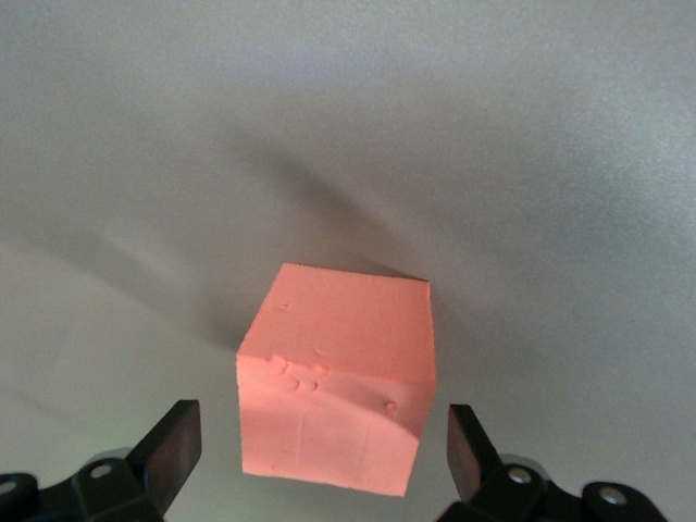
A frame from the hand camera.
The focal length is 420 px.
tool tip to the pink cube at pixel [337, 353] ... 4.4 centimeters
